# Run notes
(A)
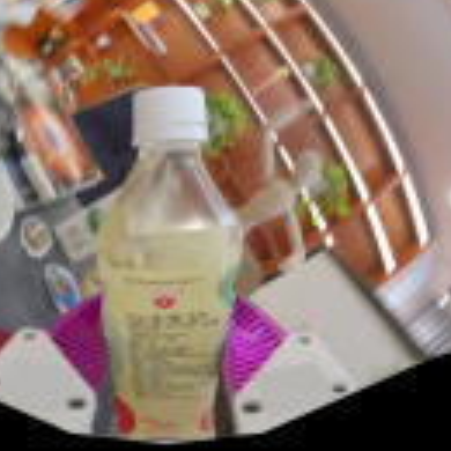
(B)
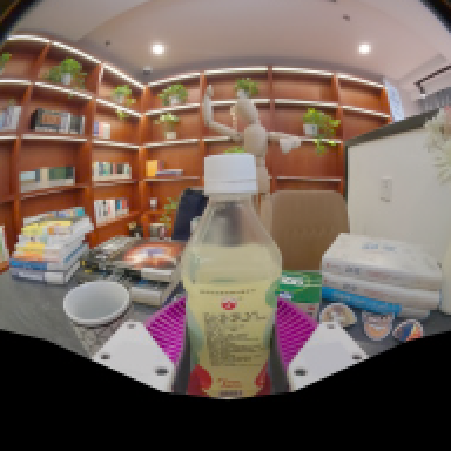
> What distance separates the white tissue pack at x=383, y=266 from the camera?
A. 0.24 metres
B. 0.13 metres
A. 0.24 metres
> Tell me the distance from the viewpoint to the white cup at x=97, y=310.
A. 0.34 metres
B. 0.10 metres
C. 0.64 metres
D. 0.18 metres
D. 0.18 metres
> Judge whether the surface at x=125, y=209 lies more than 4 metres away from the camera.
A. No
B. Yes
A. No
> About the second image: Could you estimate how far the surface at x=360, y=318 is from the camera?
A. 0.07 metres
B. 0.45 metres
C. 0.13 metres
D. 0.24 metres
D. 0.24 metres
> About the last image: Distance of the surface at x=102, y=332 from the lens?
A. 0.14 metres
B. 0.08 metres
A. 0.14 metres
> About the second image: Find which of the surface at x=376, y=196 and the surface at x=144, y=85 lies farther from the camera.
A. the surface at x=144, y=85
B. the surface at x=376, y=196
A. the surface at x=144, y=85
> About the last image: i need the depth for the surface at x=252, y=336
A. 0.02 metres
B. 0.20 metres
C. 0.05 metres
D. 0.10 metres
D. 0.10 metres
